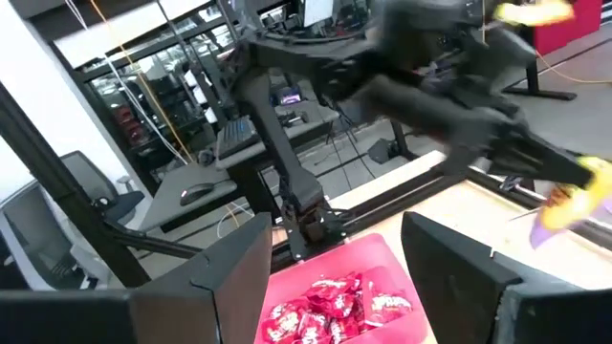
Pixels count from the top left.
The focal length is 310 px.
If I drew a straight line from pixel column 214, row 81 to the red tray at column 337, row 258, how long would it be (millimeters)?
1965 mm
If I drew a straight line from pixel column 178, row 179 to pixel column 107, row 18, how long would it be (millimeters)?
2625 mm
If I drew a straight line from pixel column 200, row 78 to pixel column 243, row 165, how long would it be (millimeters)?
1405 mm
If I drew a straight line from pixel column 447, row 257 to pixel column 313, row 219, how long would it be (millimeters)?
591 mm
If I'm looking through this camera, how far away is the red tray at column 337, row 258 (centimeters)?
55.7 cm
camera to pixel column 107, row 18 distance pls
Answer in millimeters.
2995 mm
